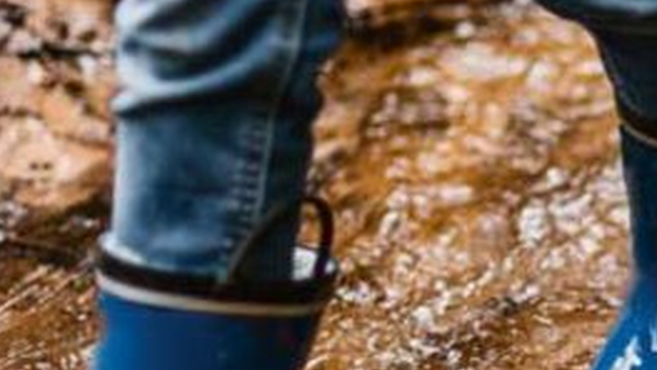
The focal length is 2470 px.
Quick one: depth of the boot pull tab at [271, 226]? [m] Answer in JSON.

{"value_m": 0.909}

